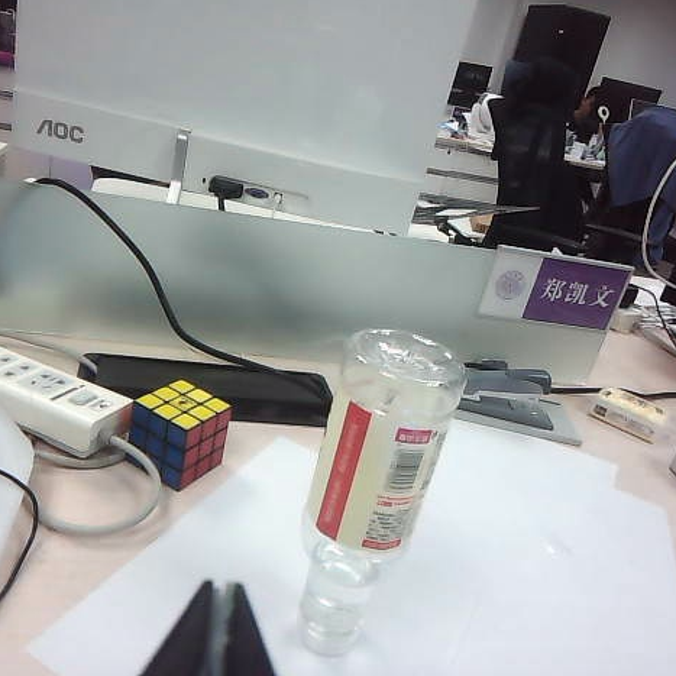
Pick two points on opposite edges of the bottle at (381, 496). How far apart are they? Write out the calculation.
Actual span ~ 5.9 cm
Edge pixels: (313, 480), (420, 506)
Apparent span = sqrt((420 - 313)**2 + (506 - 480)**2) = 110 px
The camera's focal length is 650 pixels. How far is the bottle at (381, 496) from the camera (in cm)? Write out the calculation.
Distance = focal length * actual span / apparent span = 650 * 5.9 / 110 = 34.9 cm
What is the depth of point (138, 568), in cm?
43.9
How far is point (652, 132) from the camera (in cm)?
307.6
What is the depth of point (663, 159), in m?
3.06
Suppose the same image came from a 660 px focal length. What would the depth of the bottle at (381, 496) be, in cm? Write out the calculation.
Distance = focal length * actual span / apparent span = 660 * 5.9 / 110 = 35.4 cm
